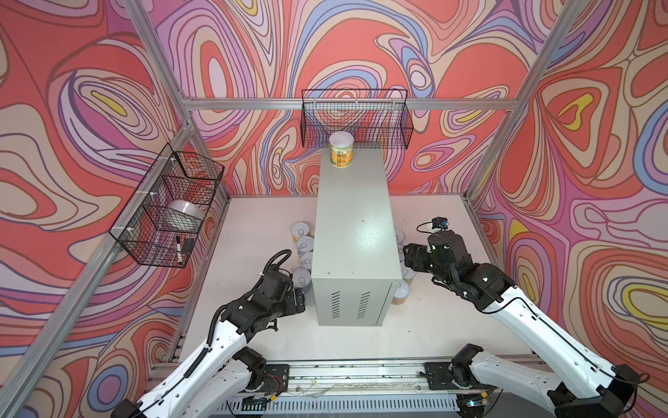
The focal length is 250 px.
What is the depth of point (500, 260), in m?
1.06
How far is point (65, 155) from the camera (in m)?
0.53
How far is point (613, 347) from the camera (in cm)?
62.0
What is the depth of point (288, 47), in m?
0.81
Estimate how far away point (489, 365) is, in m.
0.60
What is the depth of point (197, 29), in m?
0.76
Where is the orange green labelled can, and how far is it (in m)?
(400, 298), 0.852 m
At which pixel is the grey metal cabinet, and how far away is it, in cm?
(356, 271), 58.8 cm
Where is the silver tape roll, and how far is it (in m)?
(183, 215), 0.715 m
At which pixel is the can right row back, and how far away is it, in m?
(400, 237), 1.014 m
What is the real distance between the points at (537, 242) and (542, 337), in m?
0.54
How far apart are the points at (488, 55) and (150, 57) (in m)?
1.06
